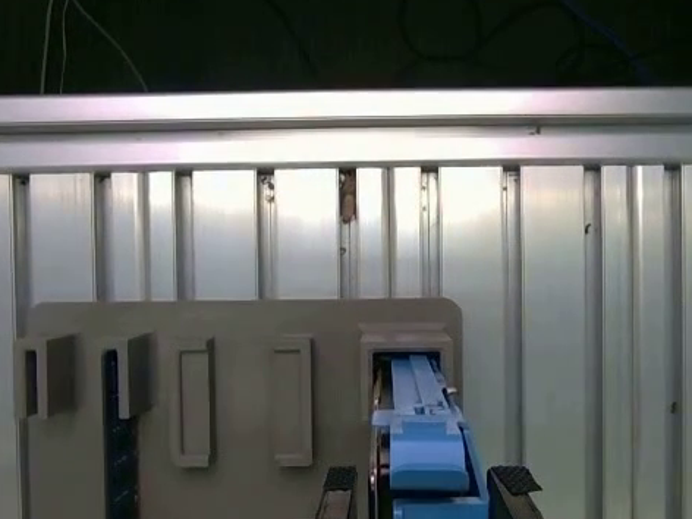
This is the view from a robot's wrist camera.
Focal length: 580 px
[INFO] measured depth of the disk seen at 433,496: 12.5 cm
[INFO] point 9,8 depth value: 114.8 cm
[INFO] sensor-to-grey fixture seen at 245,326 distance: 27.8 cm
